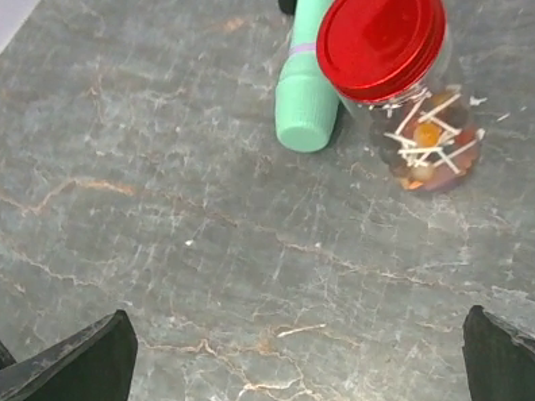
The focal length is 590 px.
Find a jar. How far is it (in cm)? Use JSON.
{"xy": [384, 47], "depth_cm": 27.2}
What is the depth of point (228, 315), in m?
0.41
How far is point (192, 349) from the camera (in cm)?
40.8
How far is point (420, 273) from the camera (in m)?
0.36
